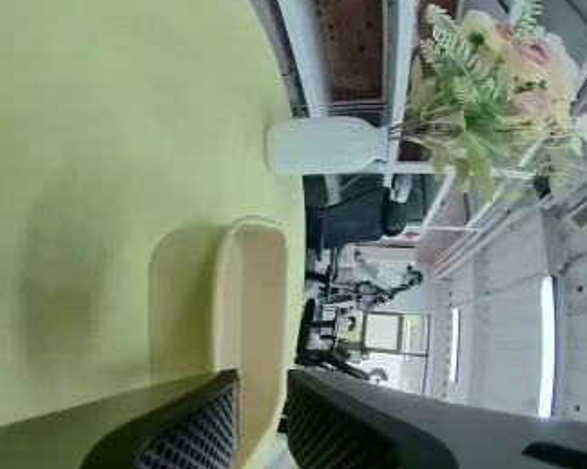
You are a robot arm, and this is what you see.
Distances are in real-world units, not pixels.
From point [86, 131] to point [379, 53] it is 217.1 cm.
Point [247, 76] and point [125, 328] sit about 24.3 cm from each other.
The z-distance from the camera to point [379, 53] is 172.8 cm.
